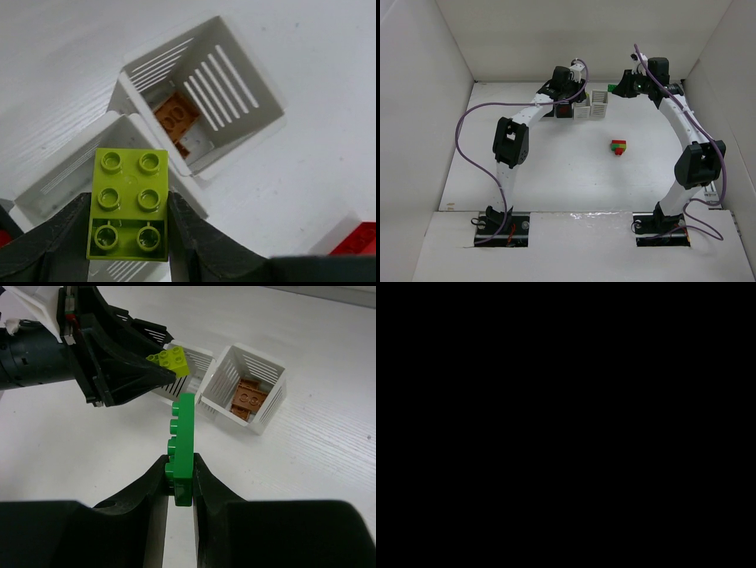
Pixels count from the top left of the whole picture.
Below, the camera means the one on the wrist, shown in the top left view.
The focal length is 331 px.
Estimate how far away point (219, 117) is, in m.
0.27
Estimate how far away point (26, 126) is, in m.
0.27
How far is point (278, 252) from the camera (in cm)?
30.5
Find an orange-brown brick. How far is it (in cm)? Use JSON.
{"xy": [174, 116], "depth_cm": 28.3}
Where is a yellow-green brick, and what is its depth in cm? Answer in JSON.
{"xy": [128, 178], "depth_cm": 13.6}
